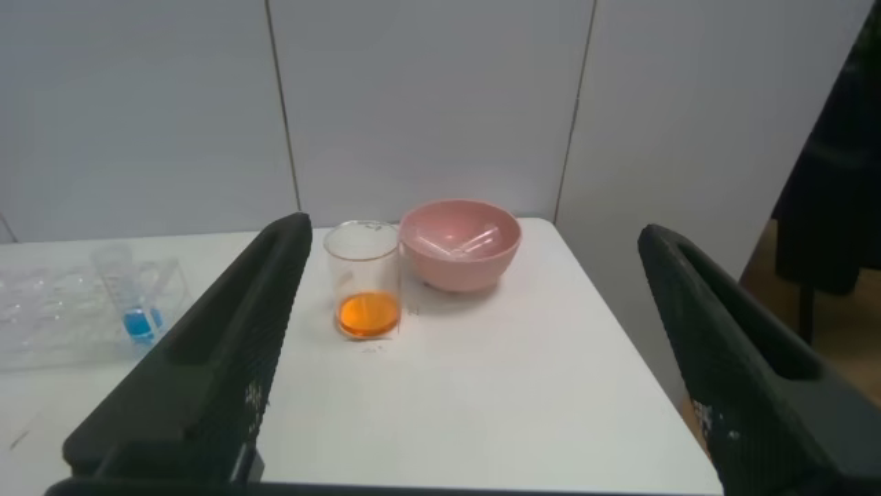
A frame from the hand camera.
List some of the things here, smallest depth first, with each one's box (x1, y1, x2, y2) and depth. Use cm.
1. tube with blue liquid: [91, 244, 162, 346], 40.3 cm
2. glass beaker: [323, 220, 401, 339], 43.0 cm
3. pink bowl: [401, 200, 522, 292], 60.9 cm

